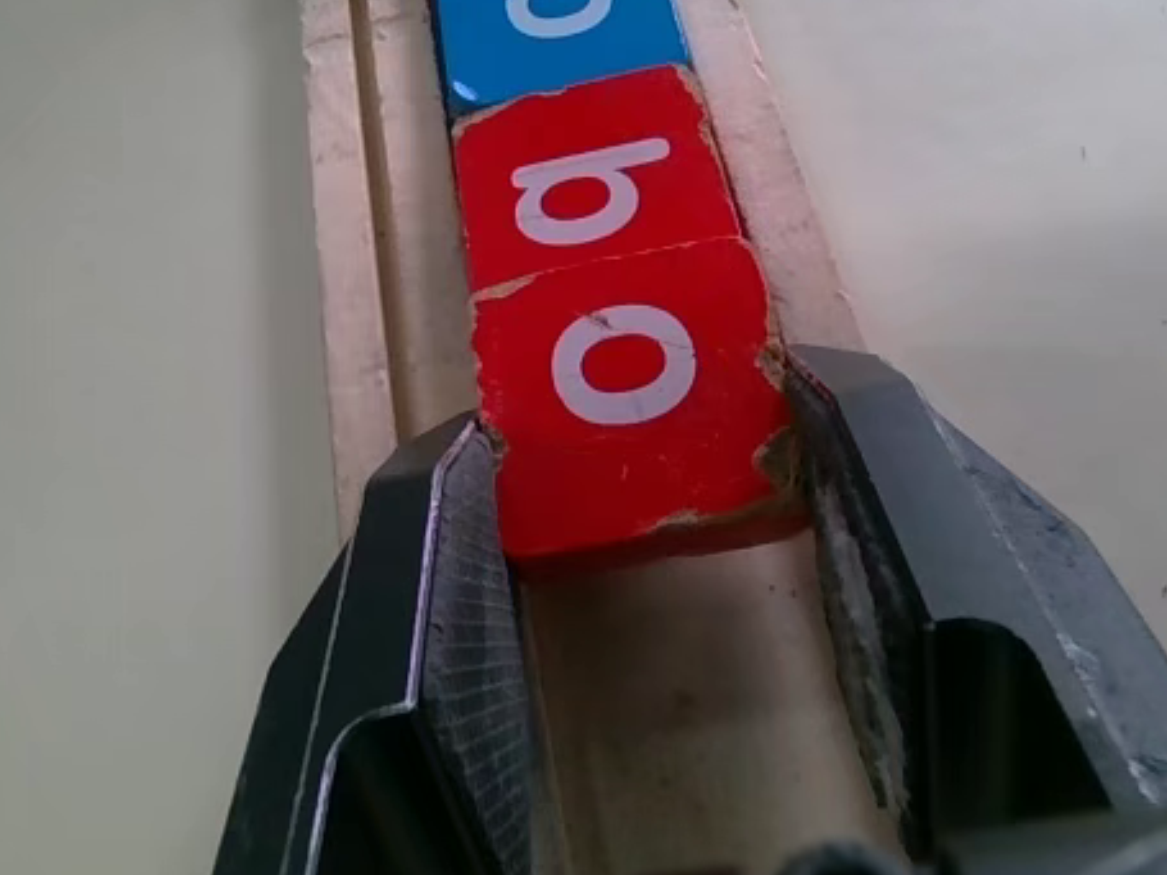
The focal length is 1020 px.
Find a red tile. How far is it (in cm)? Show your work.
Pixel: (629, 396)
Edges: (490, 427), (774, 383)
Size in pixels = √((774 - 490)² + (427 - 383)²) = 287 px
True size ≈ 2.8 cm
Depth = focal length × true size / size in pixels = 1020 × 2.8 / 287 = 10.0 cm
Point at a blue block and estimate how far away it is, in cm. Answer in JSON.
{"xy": [555, 6], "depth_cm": 12.6}
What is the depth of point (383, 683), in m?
0.065
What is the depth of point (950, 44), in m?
0.143
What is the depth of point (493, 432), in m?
0.100
